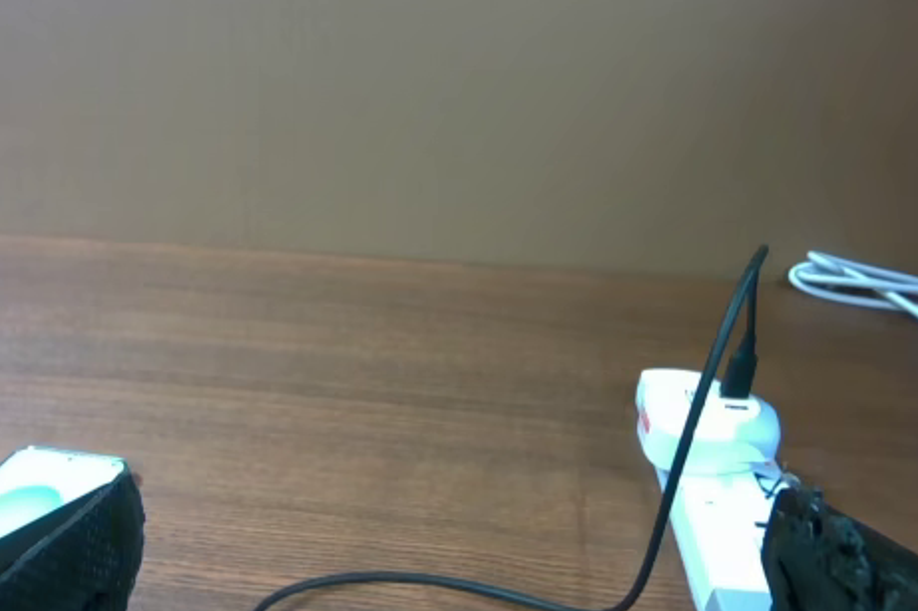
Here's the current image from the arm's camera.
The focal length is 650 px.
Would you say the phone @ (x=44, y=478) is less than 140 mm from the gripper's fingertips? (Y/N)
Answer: N
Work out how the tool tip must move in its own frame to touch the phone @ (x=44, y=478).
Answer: left: 218 mm, then down: 164 mm, then forward: 191 mm
